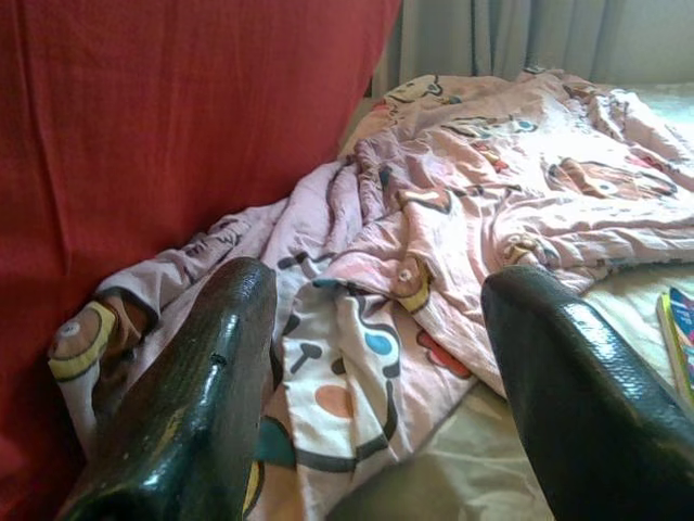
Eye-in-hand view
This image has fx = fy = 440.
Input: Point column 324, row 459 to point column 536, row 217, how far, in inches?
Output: 16.3 inches
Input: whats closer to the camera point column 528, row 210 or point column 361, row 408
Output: point column 361, row 408
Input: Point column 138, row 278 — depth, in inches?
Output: 15.1 inches
